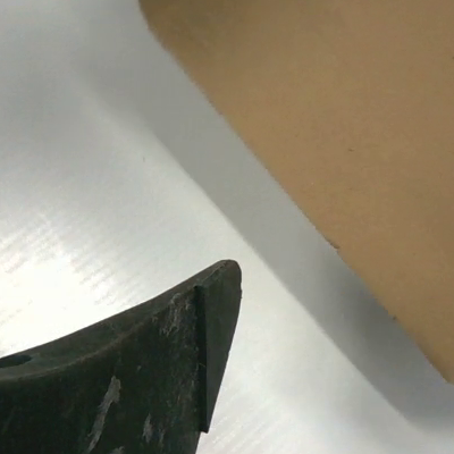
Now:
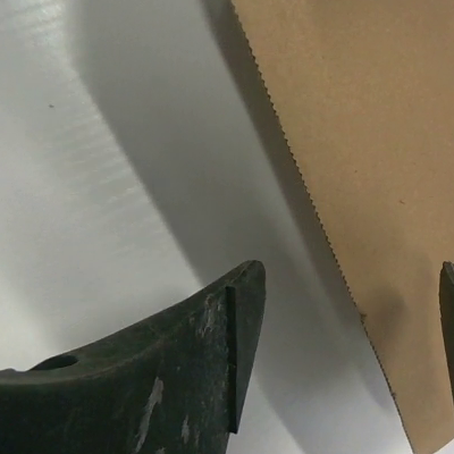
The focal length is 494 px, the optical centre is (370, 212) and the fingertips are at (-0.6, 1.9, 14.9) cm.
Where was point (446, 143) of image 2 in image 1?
[406, 98]
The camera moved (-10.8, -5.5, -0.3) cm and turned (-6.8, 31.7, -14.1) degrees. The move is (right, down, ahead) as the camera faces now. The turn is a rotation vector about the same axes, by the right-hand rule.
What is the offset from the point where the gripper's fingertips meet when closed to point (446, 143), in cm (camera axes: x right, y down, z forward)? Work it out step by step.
In image 1: (406, 98)
Lens distortion: small
Without the rotation = (406, 98) rotated by (6.8, -31.7, 14.1) degrees = (153, -6)
Shift in x = 153 - 446 = -293 px
Pixels from centre = 153 - 370 = -217 px
Depth = (focal length * move right - pixels from centre * move ahead) / shift = (494 * (-10.8) - (-217) * (-0.3)) / (-293) = (-5335.2 - 65.1) / (-293) = -5400.3 / (-293) = 18.4 cm
Right of the camera = (x - centre x) * depth / focal length = (446 - 370) * 18.4 / 494 = 2.8 cm
Down from the camera = (y - centre y) * depth / focal length = (143 - 212) * 18.4 / 494 = -2.6 cm
From the fingertips = (right, down, depth) - fingertips = (2.8, -2.6, 18.4) - (-0.6, 1.9, 14.9) = (3.4, -4.5, 3.5) cm
Is that point where the fingertips would close? no
